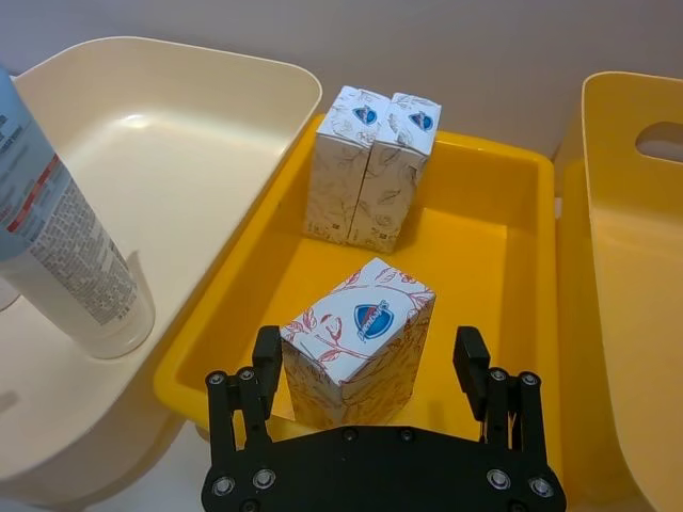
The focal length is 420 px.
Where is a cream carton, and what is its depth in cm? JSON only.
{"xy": [345, 138], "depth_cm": 25.4}
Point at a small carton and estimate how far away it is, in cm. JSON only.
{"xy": [352, 351], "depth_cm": 17.0}
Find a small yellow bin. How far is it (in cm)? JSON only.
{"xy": [477, 237], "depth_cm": 34.1}
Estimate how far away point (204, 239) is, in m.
0.337
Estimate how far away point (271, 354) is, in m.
0.152
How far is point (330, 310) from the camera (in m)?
0.174
